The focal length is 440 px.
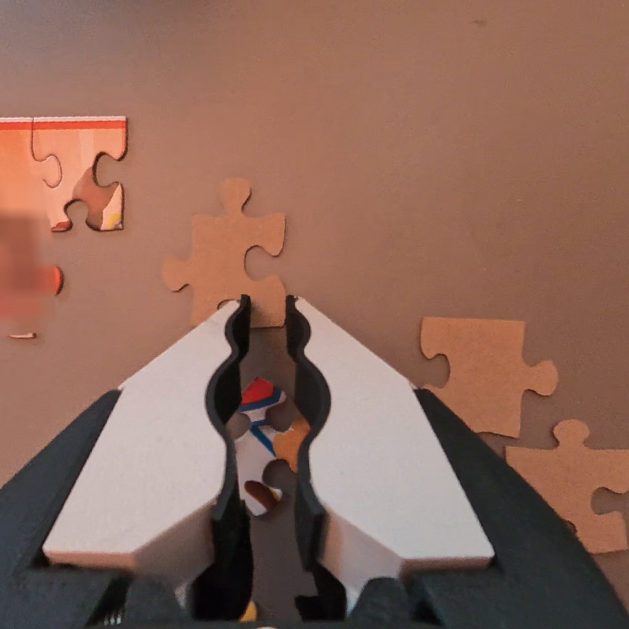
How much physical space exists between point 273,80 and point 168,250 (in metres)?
0.067

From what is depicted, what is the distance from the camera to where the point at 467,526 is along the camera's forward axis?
0.222 feet

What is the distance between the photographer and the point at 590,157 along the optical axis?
15.8 centimetres

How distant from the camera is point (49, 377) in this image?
15.1 cm

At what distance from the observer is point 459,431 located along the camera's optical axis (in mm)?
86

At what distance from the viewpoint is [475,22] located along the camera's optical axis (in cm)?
15.9

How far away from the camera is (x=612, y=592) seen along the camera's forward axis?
0.060 metres

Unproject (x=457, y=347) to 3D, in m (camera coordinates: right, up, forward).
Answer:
(0.047, -0.013, 0.154)

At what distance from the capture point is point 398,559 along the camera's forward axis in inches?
2.42

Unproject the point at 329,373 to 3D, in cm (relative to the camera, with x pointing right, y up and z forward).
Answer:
(0.3, -1.4, 9.9)

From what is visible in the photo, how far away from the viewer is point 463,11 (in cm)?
15.9

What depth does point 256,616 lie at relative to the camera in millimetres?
149

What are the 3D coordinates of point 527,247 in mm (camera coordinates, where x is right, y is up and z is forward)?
(68, 20, 157)
